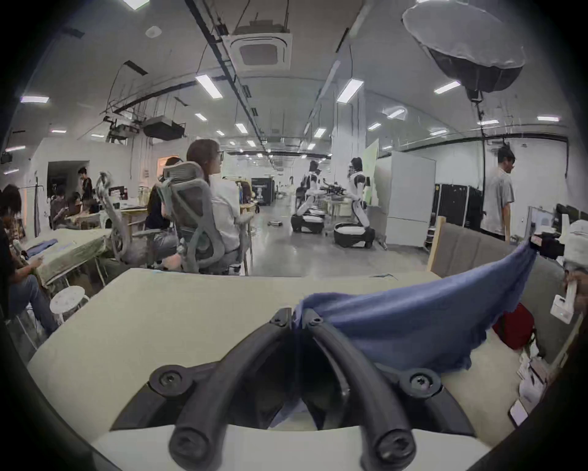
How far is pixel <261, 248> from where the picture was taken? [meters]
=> 2.790 meters.
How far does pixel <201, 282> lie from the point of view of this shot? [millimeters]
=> 766 millimeters.
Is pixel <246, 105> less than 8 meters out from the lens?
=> Yes.
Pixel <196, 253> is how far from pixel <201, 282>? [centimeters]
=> 38.0 centimeters.
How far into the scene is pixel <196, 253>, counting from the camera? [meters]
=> 1.063 meters.
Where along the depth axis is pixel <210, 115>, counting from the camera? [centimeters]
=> 539.3 centimeters.
